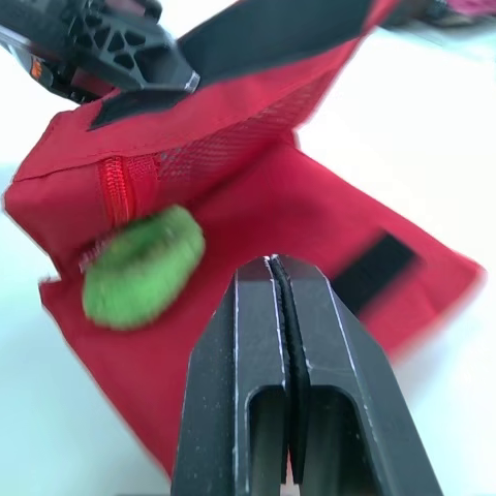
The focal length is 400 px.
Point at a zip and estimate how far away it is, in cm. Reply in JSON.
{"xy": [116, 181], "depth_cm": 15.6}
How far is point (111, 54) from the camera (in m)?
0.173
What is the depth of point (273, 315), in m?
0.068
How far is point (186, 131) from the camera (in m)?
0.150
